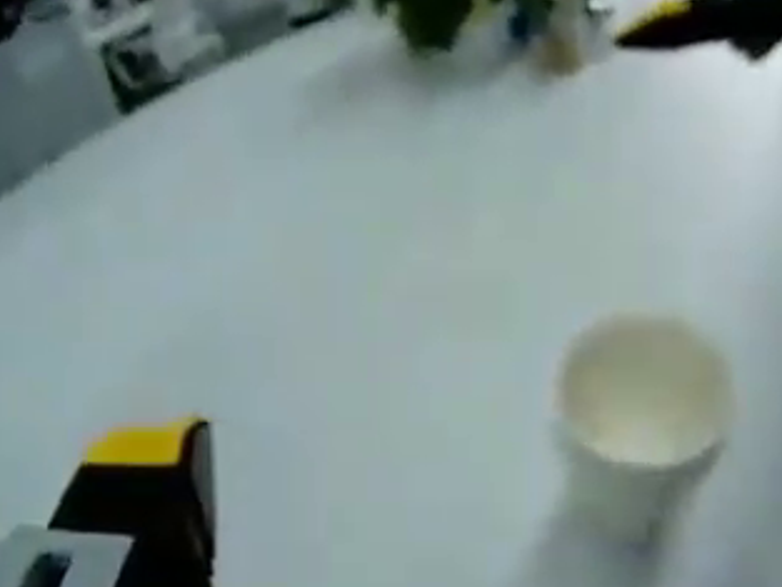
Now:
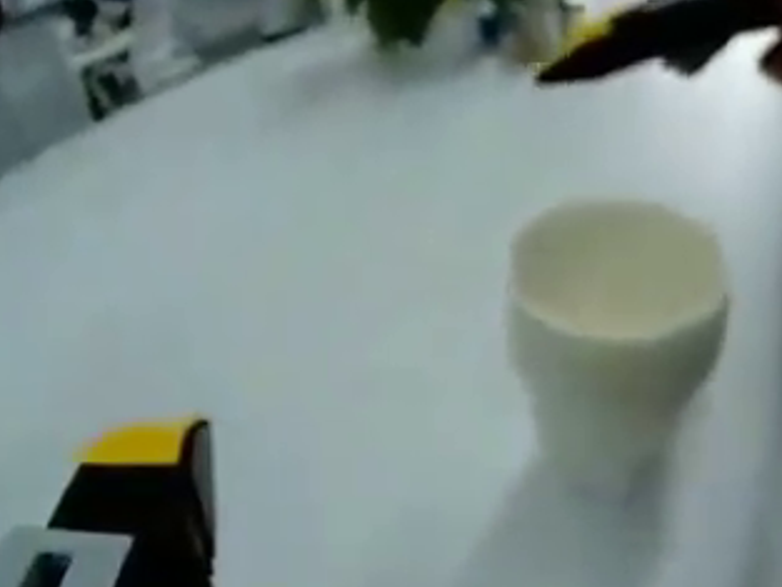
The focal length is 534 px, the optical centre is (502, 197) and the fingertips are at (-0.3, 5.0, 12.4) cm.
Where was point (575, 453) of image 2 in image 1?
[598, 502]
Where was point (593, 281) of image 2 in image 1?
[619, 398]
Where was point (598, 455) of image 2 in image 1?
[617, 508]
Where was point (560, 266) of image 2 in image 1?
[593, 379]
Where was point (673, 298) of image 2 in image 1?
[680, 417]
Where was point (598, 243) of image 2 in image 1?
[625, 358]
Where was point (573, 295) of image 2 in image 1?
[601, 411]
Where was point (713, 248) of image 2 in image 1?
[722, 361]
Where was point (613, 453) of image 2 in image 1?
[630, 509]
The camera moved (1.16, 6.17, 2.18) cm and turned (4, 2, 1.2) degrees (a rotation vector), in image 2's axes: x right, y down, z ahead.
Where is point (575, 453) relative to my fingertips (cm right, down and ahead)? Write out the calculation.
Match in image 1: (598, 502)
Lens distortion: too large to triangulate
Depth ~ 17.8 cm
Right of the camera ~ 2.7 cm
Down from the camera ~ 9.3 cm
Offset = (right, down, depth) - fingertips = (2.7, 9.3, 17.8) - (-0.3, 5.0, 12.4) = (3.0, 4.3, 5.4) cm
Between the fingers? no
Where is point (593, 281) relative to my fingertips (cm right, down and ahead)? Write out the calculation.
Match in image 1: (619, 398)
Lens distortion: too large to triangulate
Depth ~ 16.1 cm
Right of the camera = (x - centre x) * depth / focal length = (593 - 502) * 16.1 / 534 = 2.7 cm
Down from the camera = (y - centre y) * depth / focal length = (281 - 197) * 16.1 / 534 = 2.5 cm
Offset = (right, down, depth) - fingertips = (2.7, 2.5, 16.1) - (-0.3, 5.0, 12.4) = (3.0, -2.5, 3.7) cm
Between the fingers? no
